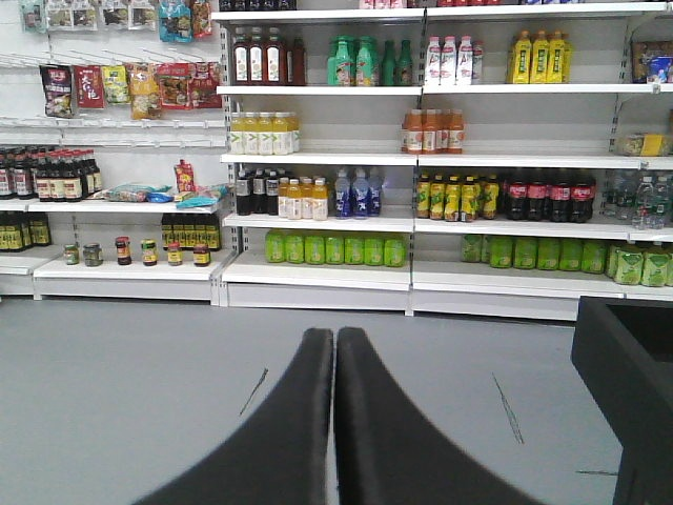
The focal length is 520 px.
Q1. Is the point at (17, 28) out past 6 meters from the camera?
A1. no

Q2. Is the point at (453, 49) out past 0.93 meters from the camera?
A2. yes

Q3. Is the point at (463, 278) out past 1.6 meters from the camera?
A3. yes

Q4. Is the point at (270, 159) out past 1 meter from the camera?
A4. yes

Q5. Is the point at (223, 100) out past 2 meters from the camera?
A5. yes

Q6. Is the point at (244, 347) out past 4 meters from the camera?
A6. no

